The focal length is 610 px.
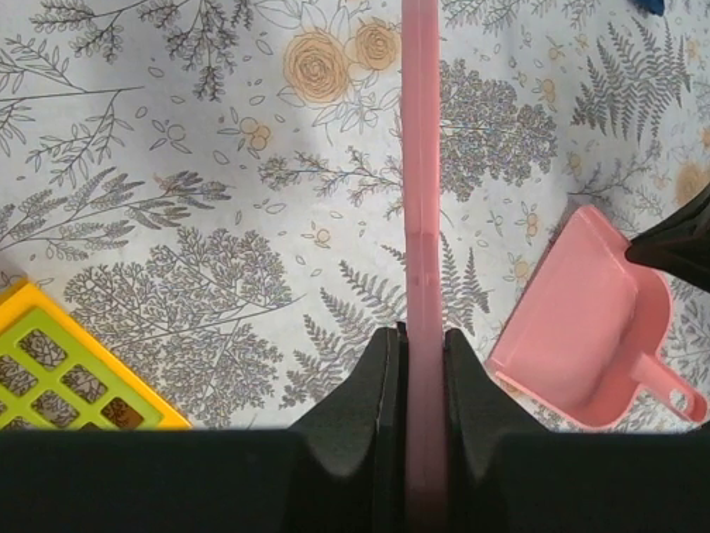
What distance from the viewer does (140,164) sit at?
30.5cm

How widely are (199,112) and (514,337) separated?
26.0cm

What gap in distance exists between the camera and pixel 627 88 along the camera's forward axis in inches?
18.11

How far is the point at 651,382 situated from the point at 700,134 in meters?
0.230

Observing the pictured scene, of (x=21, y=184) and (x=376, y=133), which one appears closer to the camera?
(x=21, y=184)

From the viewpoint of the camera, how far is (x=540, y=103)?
41.9 centimetres

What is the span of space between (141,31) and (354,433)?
27.3 cm

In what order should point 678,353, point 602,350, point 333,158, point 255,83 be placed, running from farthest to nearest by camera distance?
point 678,353 > point 602,350 > point 333,158 > point 255,83

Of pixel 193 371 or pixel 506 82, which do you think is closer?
pixel 193 371

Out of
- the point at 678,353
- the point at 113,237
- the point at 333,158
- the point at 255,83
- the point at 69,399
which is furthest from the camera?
the point at 678,353

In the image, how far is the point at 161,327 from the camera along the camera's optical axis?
318mm

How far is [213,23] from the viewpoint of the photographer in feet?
1.026

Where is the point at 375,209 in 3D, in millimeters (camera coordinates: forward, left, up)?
(367, -13, 34)

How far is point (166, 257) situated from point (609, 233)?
326 mm

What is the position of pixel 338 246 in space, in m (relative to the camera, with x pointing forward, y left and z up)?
(0.358, 0.008, 0.012)

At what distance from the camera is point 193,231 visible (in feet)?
1.049

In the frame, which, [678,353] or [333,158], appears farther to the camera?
[678,353]

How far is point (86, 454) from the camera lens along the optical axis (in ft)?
0.119

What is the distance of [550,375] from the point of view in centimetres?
45.2

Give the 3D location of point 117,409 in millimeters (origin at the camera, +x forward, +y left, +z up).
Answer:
(281, 103, -63)

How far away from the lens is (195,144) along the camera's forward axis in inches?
12.42

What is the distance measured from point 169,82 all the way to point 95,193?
0.211 ft

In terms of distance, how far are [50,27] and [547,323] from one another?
35.5 cm
